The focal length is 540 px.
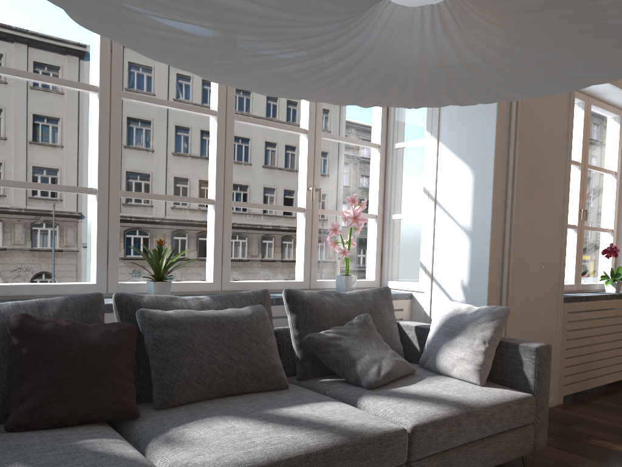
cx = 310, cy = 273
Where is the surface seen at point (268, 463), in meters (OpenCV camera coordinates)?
(-0.14, 0.62, 1.76)

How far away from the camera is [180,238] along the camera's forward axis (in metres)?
51.6

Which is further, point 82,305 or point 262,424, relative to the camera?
point 82,305

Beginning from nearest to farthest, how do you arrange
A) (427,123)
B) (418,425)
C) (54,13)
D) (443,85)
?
(443,85) < (418,425) < (427,123) < (54,13)

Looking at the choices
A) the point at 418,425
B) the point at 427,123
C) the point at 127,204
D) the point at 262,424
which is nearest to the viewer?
the point at 262,424

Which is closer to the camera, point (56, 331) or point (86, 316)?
point (56, 331)

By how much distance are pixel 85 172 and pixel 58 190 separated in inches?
2132

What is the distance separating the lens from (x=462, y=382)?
2.80 metres

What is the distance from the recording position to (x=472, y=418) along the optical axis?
242cm

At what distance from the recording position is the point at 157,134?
50.9 metres

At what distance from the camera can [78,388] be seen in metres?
1.98

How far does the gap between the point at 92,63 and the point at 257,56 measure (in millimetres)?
27865

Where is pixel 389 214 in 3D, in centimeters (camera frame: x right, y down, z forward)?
(59, -45, 409)

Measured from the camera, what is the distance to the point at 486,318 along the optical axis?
114 inches

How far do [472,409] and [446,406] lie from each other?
13cm

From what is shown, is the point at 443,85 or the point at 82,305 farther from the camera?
the point at 82,305

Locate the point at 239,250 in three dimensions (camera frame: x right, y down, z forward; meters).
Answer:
(-6.98, -2.24, 52.08)

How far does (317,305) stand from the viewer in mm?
2970

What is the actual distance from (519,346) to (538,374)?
167 mm

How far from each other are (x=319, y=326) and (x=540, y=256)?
6.01 feet

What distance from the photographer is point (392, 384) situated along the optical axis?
2.69 meters

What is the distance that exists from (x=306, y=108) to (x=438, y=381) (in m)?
16.1

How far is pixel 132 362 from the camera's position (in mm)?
2169
